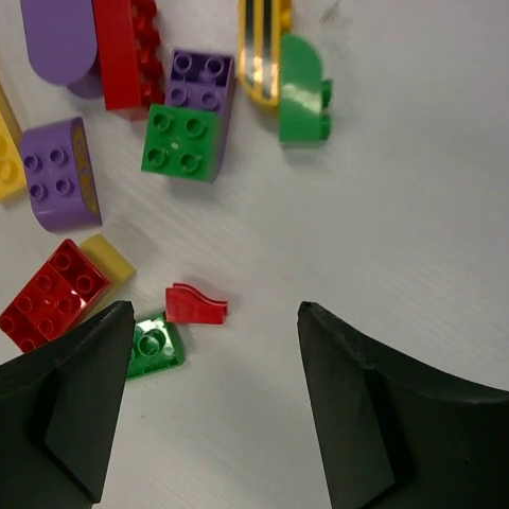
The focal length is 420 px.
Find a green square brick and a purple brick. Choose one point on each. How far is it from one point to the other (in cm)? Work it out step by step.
Green square brick: at (182, 137), depth ≈ 19.1 cm
Purple brick: at (55, 156), depth ≈ 22.3 cm
Difference in the image plane ≈ 7.1 cm
Depth difference = 22.3 - 19.1 = 3.2 cm
Total distance = √(difference in the image plane² + depth difference²) = √(7.1² + 3.2²) = 7.8 cm
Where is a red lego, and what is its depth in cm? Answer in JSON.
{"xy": [49, 306], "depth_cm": 21.2}
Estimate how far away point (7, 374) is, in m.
0.084
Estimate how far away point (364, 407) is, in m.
0.081
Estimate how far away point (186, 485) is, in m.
0.254
